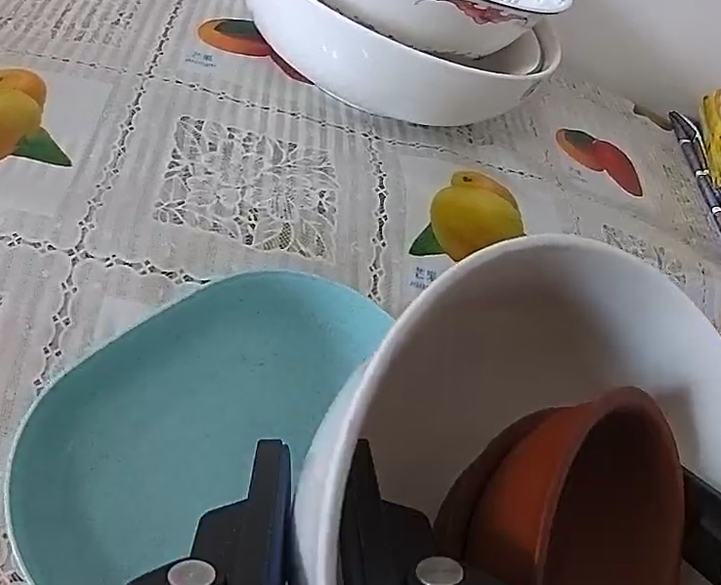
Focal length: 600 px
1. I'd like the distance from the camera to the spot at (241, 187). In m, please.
0.264 meters from the camera.
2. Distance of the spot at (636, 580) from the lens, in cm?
The depth is 11.7 centimeters.
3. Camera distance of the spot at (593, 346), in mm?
Its depth is about 138 millimeters.
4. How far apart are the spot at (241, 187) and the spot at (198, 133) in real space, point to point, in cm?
Close to 3.8 centimeters.
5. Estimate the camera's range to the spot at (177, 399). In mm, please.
I'd say 185 millimeters.
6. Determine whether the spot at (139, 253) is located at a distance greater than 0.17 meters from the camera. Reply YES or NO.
YES
